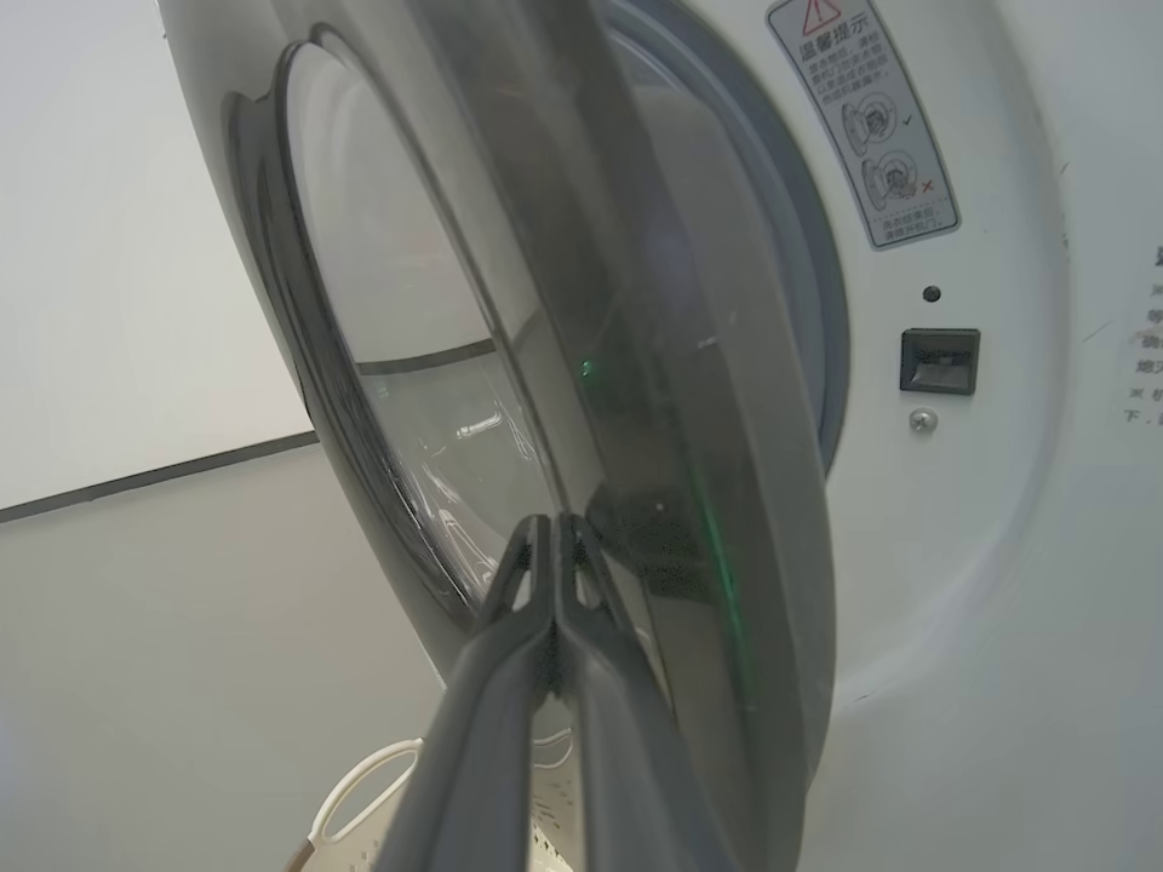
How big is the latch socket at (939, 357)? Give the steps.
Real span ≈ 2.1 cm
Opposite edges: (938, 394), (940, 330)
Span in the image = √((940 - 938)² + (394 - 330)²) = 64 px
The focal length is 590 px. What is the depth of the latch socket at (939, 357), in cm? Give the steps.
Distance from the camera = focal length · real span / span in the image = 590 · 2.1 / 64 = 19.4 cm
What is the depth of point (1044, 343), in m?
0.158
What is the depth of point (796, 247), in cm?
20.3
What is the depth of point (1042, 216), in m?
0.146
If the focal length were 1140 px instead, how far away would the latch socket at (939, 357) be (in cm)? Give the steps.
Distance from the camera = focal length · real span / span in the image = 1140 · 2.1 / 64 = 37.4 cm
